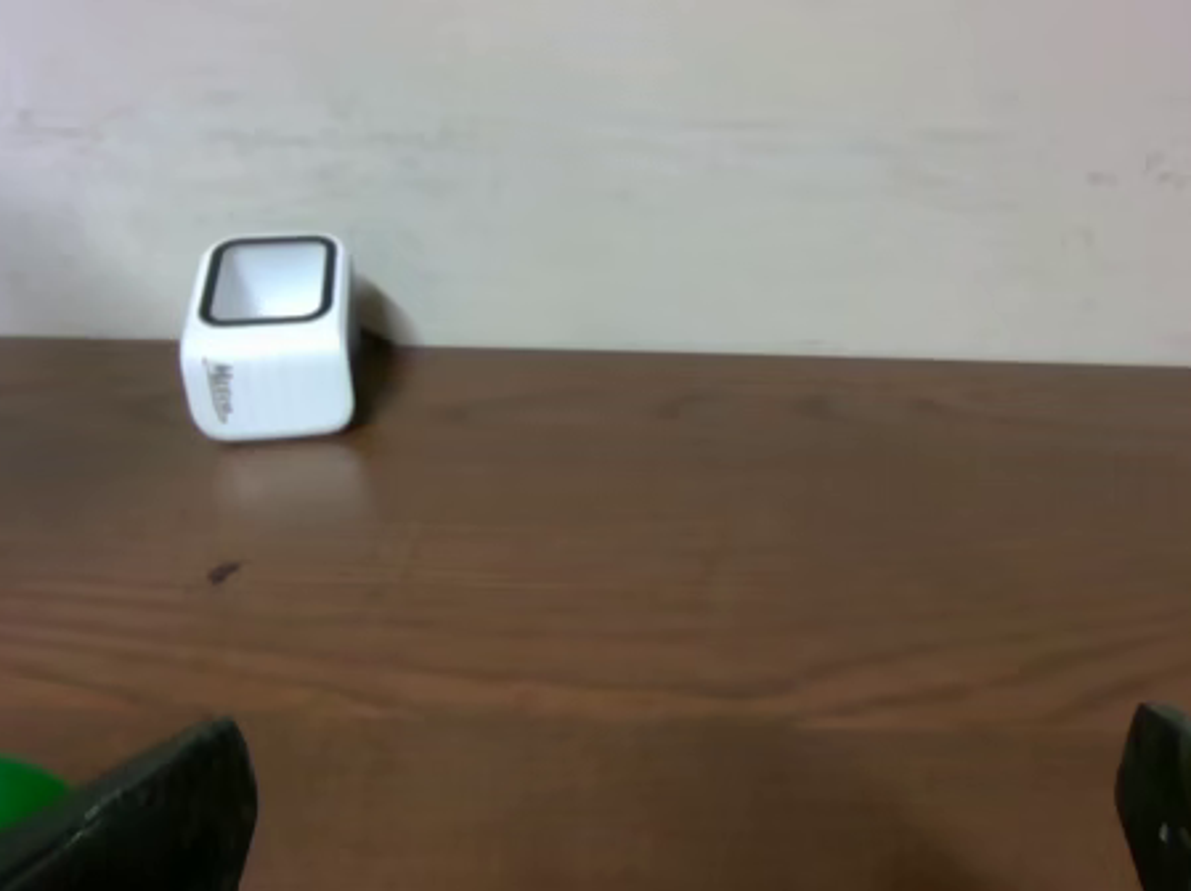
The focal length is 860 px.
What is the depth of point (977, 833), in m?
0.277
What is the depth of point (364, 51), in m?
0.519
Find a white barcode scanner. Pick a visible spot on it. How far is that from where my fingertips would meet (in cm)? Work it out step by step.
Where the fingertips would meet: at (669, 789), depth ≈ 9.5 cm
White barcode scanner: at (269, 322), depth ≈ 47.7 cm
Ahead = object depth - fingertip depth = 47.7 - 9.5 = 38.2 cm
Right of the fingertips ≈ -22.3 cm
Down from the fingertips ≈ -11.9 cm
Distance = sqrt(ahead^2 + right^2 + down^2) = sqrt(38.2^2 + (-22.3)^2 + (-11.9)^2) = 45.8 cm
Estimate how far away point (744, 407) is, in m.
0.538
